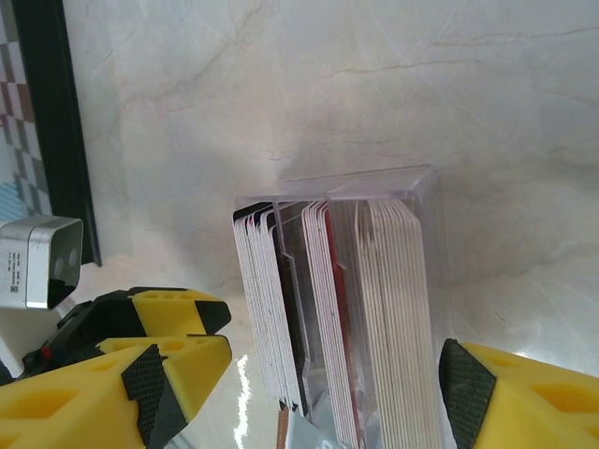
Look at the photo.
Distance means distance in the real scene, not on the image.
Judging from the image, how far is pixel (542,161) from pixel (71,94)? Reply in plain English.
I get 17.3 inches.
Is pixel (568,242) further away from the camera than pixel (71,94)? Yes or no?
no
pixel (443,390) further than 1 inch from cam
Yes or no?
yes
